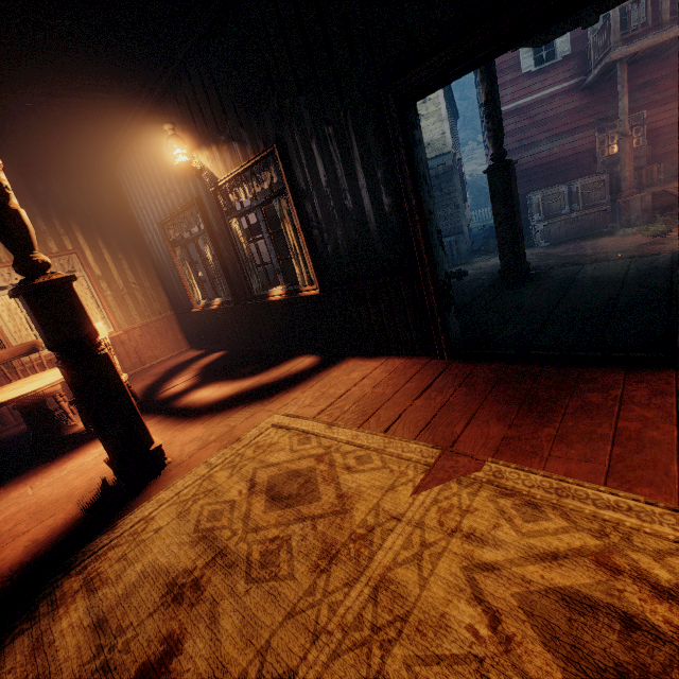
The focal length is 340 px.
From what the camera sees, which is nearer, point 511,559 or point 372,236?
point 511,559

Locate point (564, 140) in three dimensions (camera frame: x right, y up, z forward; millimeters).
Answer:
(8342, 7361, 12562)

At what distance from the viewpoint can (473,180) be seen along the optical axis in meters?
33.8

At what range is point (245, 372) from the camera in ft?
15.3

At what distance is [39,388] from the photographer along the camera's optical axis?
3523 millimetres

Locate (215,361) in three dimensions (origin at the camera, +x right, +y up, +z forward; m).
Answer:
(-2.08, -0.37, 5.73)

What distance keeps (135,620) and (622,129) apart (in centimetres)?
1451

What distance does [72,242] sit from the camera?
19.9 ft

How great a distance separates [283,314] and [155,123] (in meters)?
3.41

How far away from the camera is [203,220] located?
16.5 ft

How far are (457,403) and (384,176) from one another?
2034 mm

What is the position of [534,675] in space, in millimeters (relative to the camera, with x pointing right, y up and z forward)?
(572, -987, 998)

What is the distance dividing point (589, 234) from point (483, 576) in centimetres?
1326

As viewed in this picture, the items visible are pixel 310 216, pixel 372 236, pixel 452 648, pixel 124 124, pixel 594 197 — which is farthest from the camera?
pixel 594 197

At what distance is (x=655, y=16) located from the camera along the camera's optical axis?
1069 cm

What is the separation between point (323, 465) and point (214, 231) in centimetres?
417

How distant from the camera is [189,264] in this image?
6.10 meters

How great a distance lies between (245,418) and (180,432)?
0.72m

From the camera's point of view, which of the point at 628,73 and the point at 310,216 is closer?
the point at 310,216

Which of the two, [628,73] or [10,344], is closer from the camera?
[10,344]

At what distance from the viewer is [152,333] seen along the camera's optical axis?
274 inches

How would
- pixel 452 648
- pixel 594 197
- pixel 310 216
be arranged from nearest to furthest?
1. pixel 452 648
2. pixel 310 216
3. pixel 594 197

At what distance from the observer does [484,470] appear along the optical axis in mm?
1793
